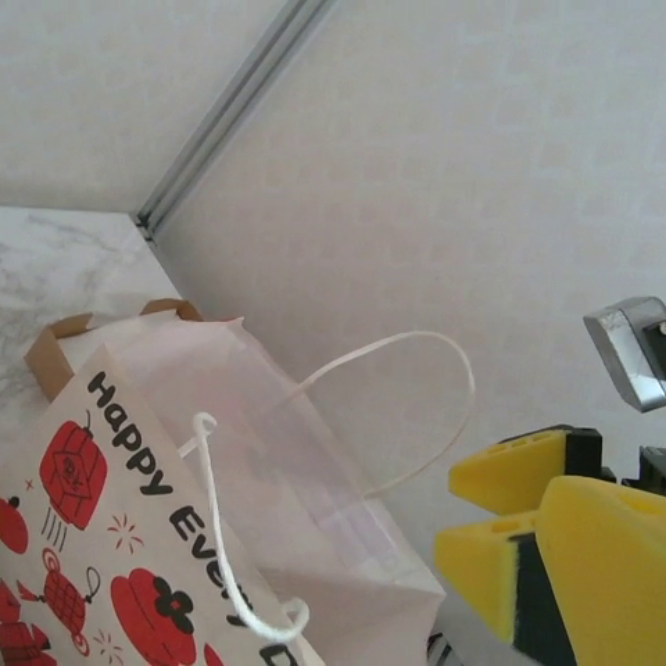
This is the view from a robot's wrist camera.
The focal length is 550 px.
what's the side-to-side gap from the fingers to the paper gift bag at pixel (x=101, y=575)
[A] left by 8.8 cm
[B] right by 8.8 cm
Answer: A
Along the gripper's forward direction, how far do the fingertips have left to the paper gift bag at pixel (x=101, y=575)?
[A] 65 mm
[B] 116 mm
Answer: B
